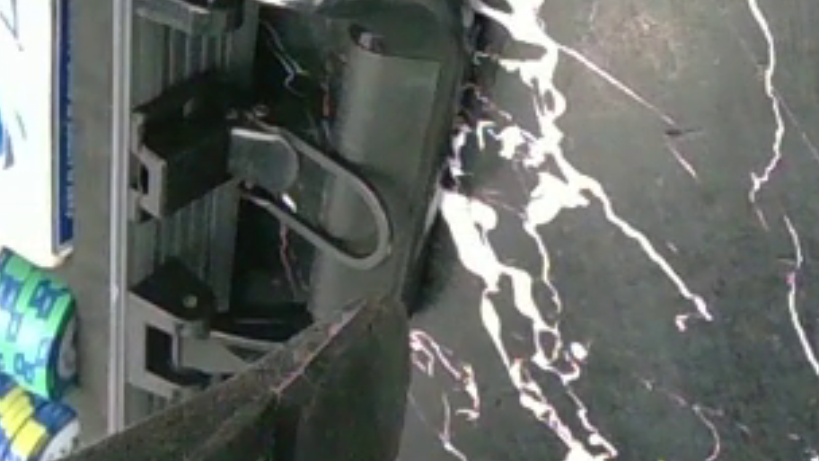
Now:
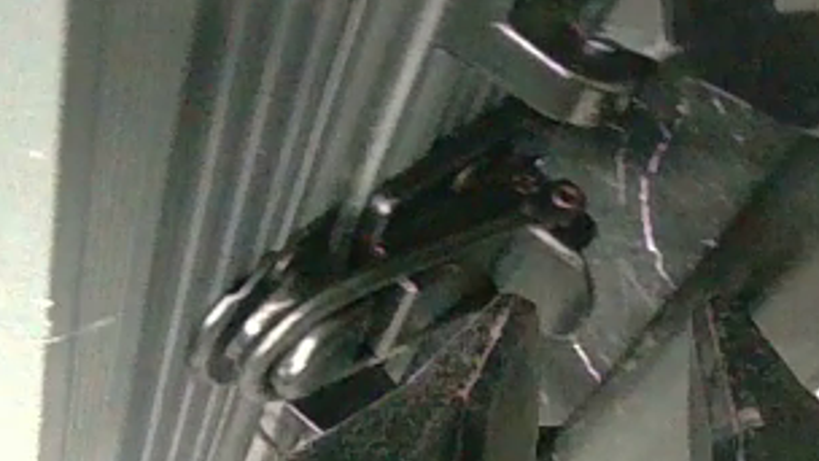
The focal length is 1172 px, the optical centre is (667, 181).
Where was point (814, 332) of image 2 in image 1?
[400, 162]
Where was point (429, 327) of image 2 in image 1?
[186, 196]
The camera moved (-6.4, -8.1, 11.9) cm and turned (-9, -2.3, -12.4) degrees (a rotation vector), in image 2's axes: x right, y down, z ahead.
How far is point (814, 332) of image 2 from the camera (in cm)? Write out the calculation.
Match in image 1: (400, 162)
Lens distortion: small
Without the rotation = (400, 162) rotated by (9, 2.3, 12.4) degrees = (475, -75)
Parallax in y = -75 - 332 = -407 px
Pixels from centre = -75 - 181 = -256 px
Depth = (focal length * move down - pixels from centre * move ahead) / parallax = (1172 * (-8.1) - (-256) * 11.9) / (-407) = (-9493.2 - (-3046.4)) / (-407) = -6446.8 / (-407) = 15.8 cm
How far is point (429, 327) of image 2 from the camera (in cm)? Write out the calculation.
Match in image 1: (186, 196)
Lens distortion: small
Without the rotation = (186, 196) rotated by (9, 2.3, 12.4) degrees = (260, -86)
Parallax in y = -86 - 327 = -413 px
Pixels from centre = -86 - 181 = -267 px
Depth = (focal length * move down - pixels from centre * move ahead) / parallax = (1172 * (-8.1) - (-267) * 11.9) / (-413) = (-9493.2 - (-3177.3)) / (-413) = -6315.9 / (-413) = 15.3 cm
